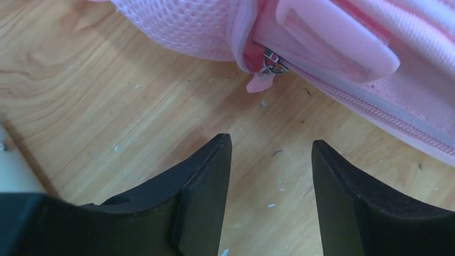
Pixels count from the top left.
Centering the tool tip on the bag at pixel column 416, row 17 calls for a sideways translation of 3.8 cm to the right.
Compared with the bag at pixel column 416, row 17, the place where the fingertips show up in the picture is lower.
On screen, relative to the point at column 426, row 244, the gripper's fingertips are higher.
